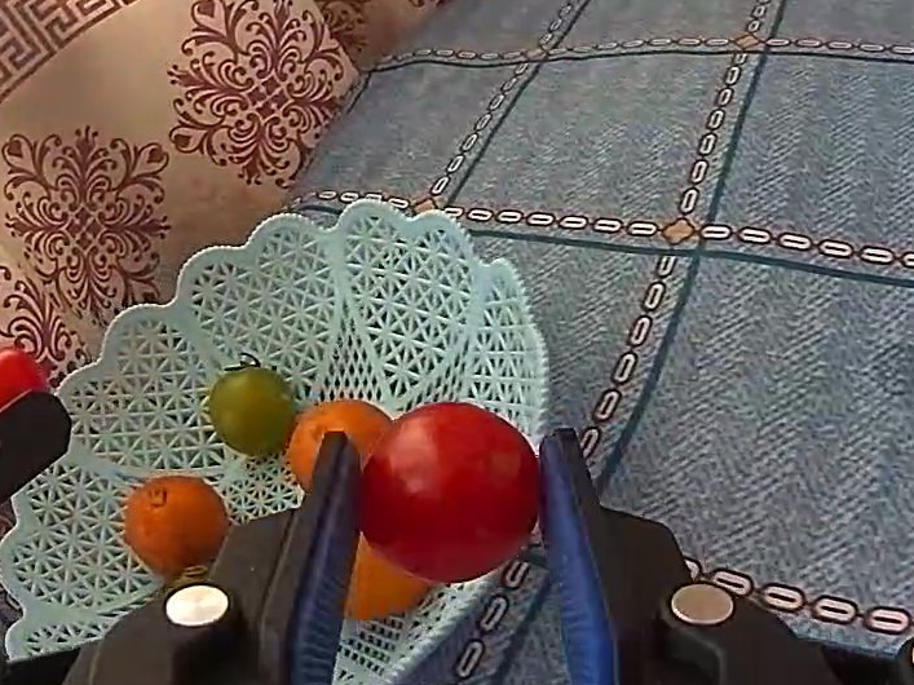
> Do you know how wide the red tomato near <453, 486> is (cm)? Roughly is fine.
About 3 centimeters.
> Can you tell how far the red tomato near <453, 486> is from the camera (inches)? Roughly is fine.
About 4 inches.
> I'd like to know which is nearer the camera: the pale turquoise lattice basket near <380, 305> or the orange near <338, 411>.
The orange.
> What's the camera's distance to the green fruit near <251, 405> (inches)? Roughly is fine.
About 12 inches.
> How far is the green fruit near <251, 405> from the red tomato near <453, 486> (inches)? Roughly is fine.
About 8 inches.
